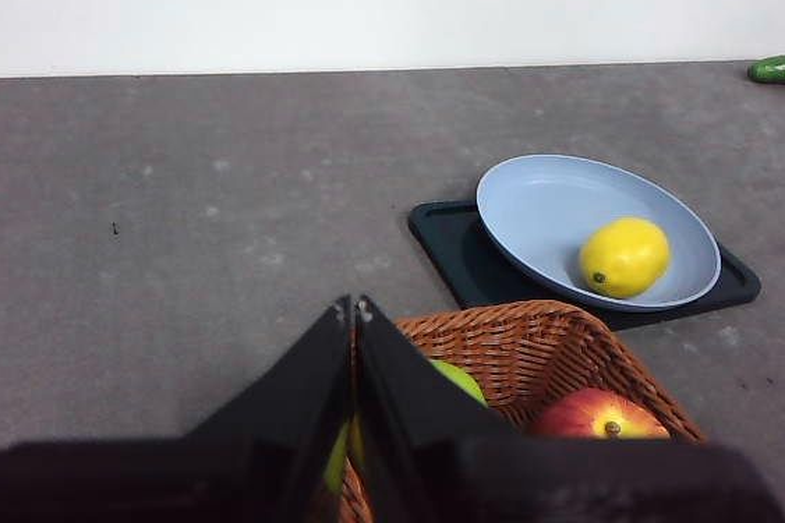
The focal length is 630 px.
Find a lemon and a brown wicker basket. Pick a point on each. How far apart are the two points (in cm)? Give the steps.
Lemon: pixel (626, 254), depth ≈ 47.6 cm
Brown wicker basket: pixel (530, 352), depth ≈ 40.2 cm
Gap in the image plane ≈ 10.7 cm
Depth gap = 47.6 − 40.2 = 7.4 cm
Straight-line distance = √(gap in the image plane² + depth gap²) = √(10.7² + 7.4²) = 13.0 cm
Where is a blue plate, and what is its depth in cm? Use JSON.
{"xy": [543, 202], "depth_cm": 59.9}
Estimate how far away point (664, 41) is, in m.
0.963
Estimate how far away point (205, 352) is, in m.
0.417
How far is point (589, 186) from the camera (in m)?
0.621
